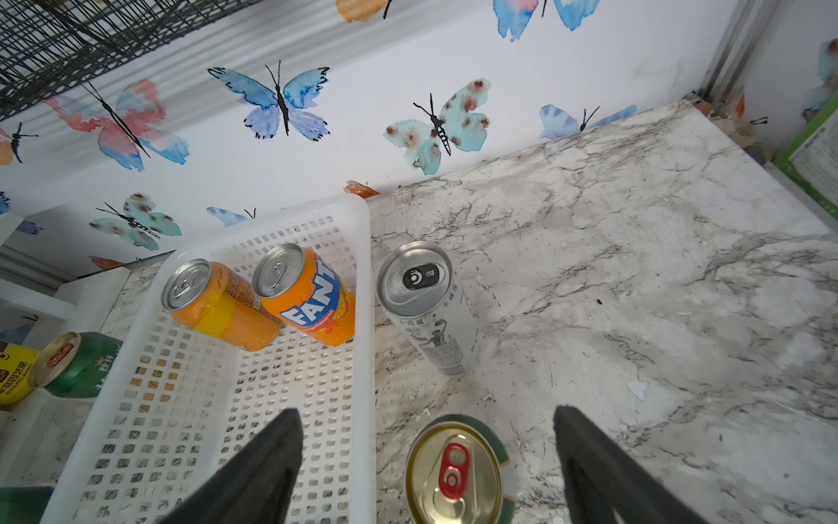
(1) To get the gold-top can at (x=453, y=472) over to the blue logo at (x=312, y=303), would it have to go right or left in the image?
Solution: Left.
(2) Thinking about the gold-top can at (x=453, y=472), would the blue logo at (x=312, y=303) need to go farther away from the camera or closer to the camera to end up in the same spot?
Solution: Closer.
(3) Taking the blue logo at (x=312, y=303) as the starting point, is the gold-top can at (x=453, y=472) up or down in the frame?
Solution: Down.
